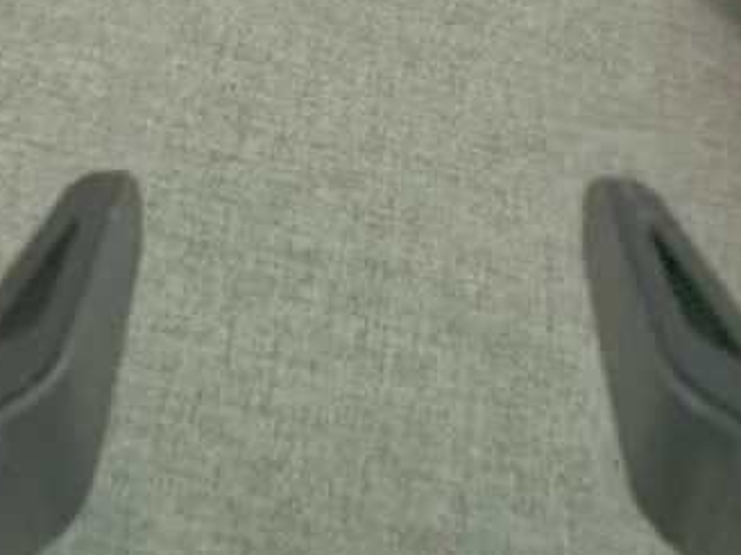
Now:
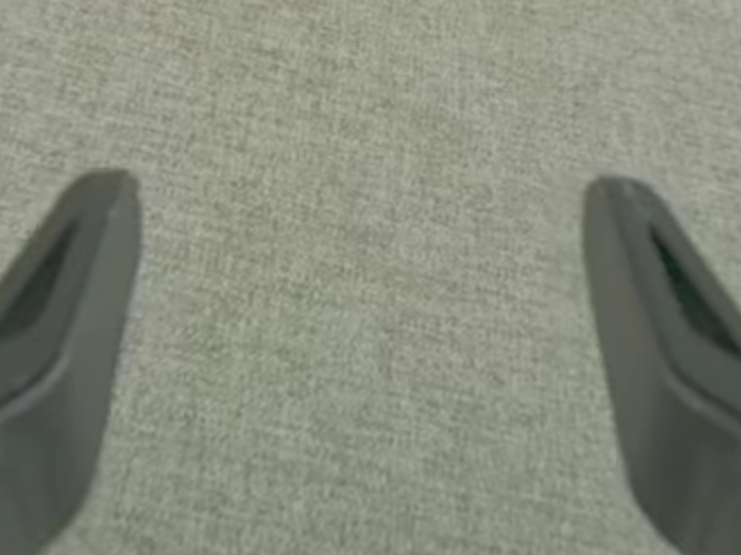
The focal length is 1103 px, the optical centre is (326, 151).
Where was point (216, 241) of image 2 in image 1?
out of view
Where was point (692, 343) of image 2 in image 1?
on the gripper
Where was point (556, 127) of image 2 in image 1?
hidden
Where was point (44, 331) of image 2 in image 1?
on the gripper
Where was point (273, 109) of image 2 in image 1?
[307, 345]
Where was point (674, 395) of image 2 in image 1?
on the gripper
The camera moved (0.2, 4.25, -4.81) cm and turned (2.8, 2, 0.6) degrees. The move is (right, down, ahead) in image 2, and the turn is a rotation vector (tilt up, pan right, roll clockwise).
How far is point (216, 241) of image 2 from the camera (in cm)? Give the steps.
Same point in image 1: out of view, so can't triangulate
Depth by eye ≈ 18.1 cm
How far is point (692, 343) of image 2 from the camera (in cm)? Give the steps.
Same point in image 1: it moves with the camera, so can't triangulate
Depth by eye ≈ 8.3 cm
